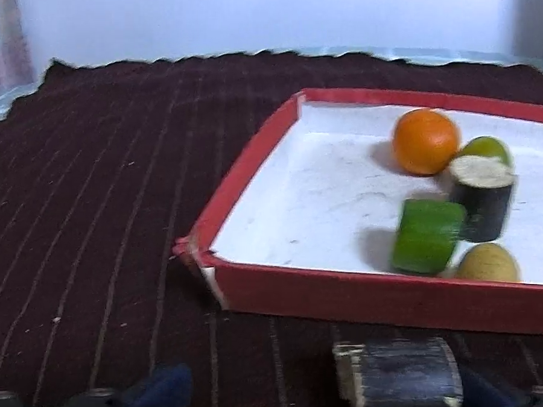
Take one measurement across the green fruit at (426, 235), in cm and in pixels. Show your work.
Actual span: about 2.5 cm
Edge pixels: (398, 230), (456, 242)
Span in pixels = sqrt((456 - 398)^2 + (242 - 230)^2) = 59 px
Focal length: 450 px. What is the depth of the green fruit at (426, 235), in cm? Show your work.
Distance from the camera = focal length * actual span / span in pixels = 450 * 2.5 / 59 = 19.1 cm
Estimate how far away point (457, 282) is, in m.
0.153
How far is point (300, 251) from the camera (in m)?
0.217
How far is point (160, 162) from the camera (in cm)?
30.6
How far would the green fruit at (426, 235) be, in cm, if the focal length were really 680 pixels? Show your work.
Distance from the camera = focal length * actual span / span in pixels = 680 * 2.5 / 59 = 28.8 cm
